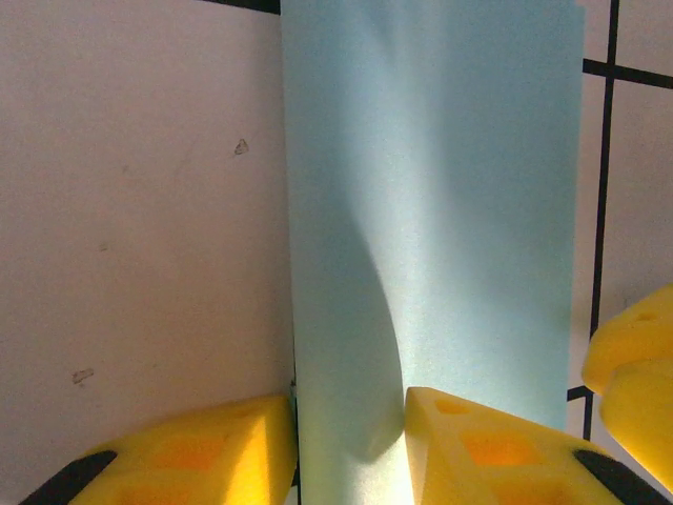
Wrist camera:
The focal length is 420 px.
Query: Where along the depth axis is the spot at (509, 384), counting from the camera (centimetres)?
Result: 11.8 cm
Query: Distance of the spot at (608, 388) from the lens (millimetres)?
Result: 86 mm
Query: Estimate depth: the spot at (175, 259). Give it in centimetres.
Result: 7.8 cm
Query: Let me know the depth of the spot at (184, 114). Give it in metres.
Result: 0.076 m
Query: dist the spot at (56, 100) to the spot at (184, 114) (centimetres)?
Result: 2.0 cm
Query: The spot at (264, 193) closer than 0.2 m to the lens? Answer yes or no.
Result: yes
